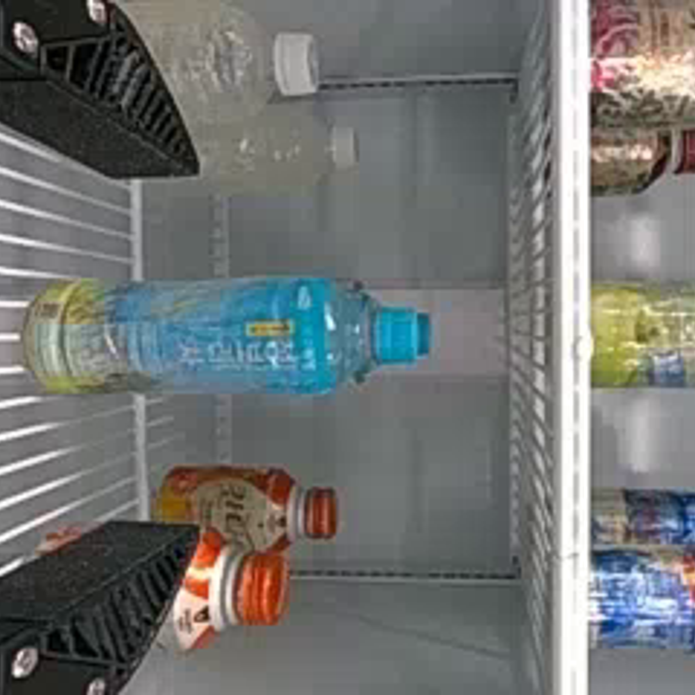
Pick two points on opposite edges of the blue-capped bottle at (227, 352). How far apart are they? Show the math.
Actual size ≈ 5.9 cm
Edges: (227, 282), (227, 392)
Apparent size = 392 - 282 = 110 px
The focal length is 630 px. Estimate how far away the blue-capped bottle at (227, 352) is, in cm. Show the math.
Distance from the camera = focal length * actual size / apparent size = 630 * 5.9 / 110 = 33.8 cm
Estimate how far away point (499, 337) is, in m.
0.603
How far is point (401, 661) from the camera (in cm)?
46.1
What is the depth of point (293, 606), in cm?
55.3
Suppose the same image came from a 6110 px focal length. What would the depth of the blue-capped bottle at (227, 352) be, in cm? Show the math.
Distance from the camera = focal length * actual size / apparent size = 6110 * 5.9 / 110 = 327.7 cm
